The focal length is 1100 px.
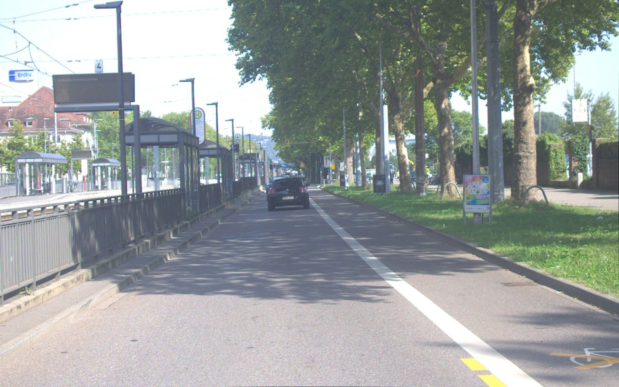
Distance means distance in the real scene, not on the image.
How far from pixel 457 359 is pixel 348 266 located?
367 inches

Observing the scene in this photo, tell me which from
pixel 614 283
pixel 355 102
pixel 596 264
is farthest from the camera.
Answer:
pixel 355 102

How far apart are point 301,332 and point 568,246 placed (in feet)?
31.7

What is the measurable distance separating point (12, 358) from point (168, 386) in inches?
64.6

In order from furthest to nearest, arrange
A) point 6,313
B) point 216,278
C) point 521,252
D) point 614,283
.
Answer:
point 521,252 > point 216,278 > point 614,283 > point 6,313

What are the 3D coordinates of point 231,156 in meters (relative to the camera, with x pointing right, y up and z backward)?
(-3.58, 1.55, -52.29)

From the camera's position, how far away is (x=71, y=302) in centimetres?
1283

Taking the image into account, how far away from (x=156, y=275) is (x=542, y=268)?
6128mm

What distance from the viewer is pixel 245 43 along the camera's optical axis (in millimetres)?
57933

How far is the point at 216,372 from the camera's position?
28.6ft

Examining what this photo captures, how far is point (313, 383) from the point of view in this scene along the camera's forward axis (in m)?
8.19

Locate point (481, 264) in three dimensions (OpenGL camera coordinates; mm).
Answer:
(2851, -1215, -18139)

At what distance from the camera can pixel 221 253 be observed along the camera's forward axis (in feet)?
75.0

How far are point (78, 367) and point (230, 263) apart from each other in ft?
36.1

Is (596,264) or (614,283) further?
(596,264)

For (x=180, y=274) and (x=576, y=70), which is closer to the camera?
(x=180, y=274)

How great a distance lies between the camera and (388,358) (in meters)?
9.23

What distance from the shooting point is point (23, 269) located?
1173 centimetres

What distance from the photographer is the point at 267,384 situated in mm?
8133

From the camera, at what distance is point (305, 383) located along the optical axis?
26.9 feet

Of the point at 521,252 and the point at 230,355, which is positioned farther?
the point at 521,252

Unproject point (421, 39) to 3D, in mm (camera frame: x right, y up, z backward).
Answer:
(4727, 6167, -45743)

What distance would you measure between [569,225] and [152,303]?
541 inches
